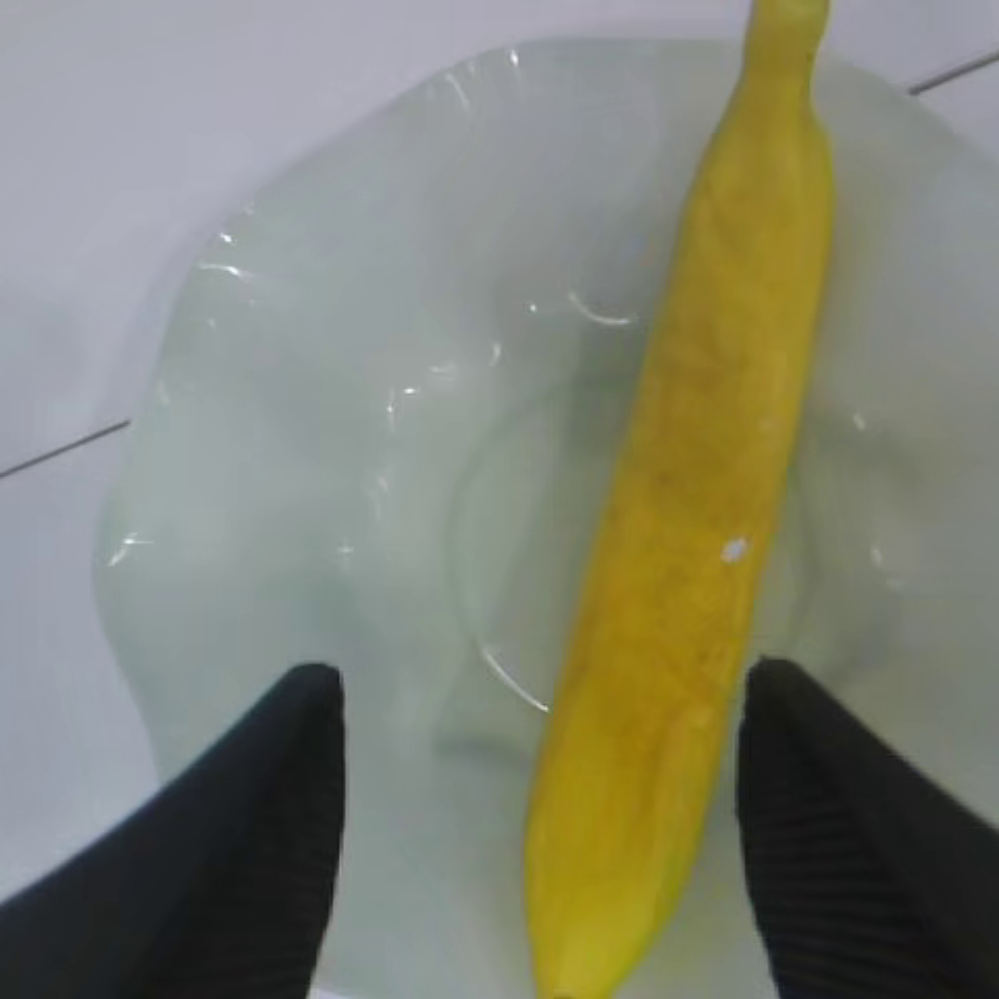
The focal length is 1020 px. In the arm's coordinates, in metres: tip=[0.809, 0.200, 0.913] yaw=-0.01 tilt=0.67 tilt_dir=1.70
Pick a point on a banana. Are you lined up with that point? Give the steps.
Banana: at (700, 521)
Where the gripper would land if it went straight down: (574, 749)
Gap right in the picture ≈ 0.025 m
Gap up in the picture ≈ 0.044 m
Picture right, in the arm's axes = (cos(yaw), sin(yaw)) = (cos(-0.01), sin(-0.01)) = (1.000, -0.010)
Picture up, in the arm's axes = (-sin(yaw), cos(yaw)) = (0.010, 1.000)
Move = gap right × picture right + gap up × picture up = 0.025 × (1.000, -0.010) + 0.044 × (0.010, 1.000) = (0.025, 0.044) m
Goal = tip + move = (0.809, 0.200) + (0.025, 0.044) = (0.834, 0.244) m
Distance to move = √(0.025² + 0.044²) = 0.051 m
Lined up (within 0.02 m)? 0.051 ≥ 0.02, so no
